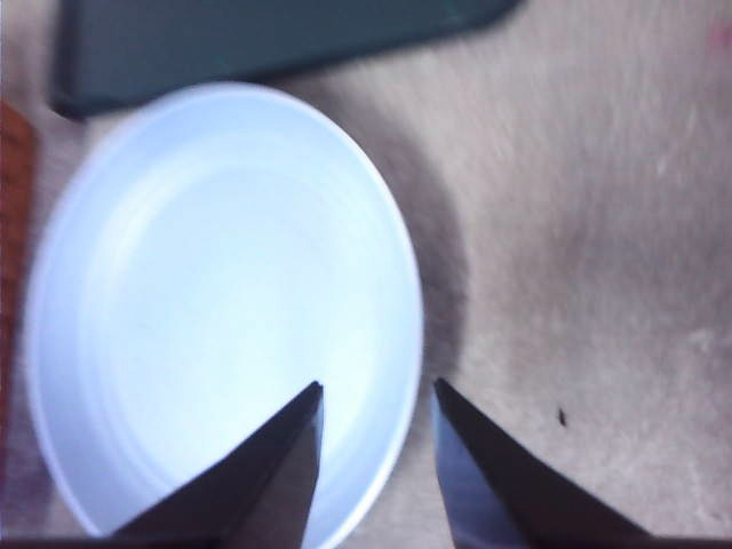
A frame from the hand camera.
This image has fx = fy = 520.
[request] is the spot at (x=639, y=301) nearer to camera compared to the spot at (x=223, y=387)
[reply] Yes.
[request] How far is the spot at (x=342, y=211) from me, looking through this camera, in m? Round it. Digits only.
[reply] 0.21
[request] In terms of depth, which comes first from the camera: the spot at (x=48, y=272) or the spot at (x=396, y=246)?
[reply] spot at (x=396, y=246)
[request] In this picture, how far from the camera is the spot at (x=482, y=79), in m? Round it. Digits only.
[reply] 0.19
[request] From this vantage point, how far off is the spot at (x=399, y=500), in m? Round it. Digits only.
[reply] 0.19
